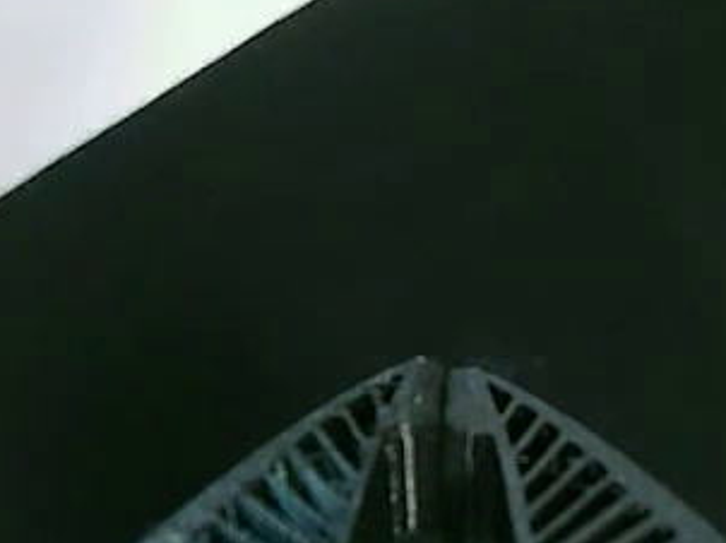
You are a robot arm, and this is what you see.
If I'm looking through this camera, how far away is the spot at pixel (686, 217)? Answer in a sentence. Looking through the camera, the spot at pixel (686, 217) is about 354 millimetres away.
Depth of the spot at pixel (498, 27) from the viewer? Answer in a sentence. The spot at pixel (498, 27) lies at roughly 403 millimetres from the camera.
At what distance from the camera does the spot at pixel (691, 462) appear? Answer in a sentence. The distance from the camera to the spot at pixel (691, 462) is 330 millimetres.
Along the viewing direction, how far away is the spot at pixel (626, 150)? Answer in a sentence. The spot at pixel (626, 150) appears at a camera distance of 370 millimetres.
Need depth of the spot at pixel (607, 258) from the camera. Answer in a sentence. Measured from the camera, the spot at pixel (607, 258) is 363 millimetres away.
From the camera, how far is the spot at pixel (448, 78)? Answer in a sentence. The scene depth at the spot at pixel (448, 78) is 408 millimetres.
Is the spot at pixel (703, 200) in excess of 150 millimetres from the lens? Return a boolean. true
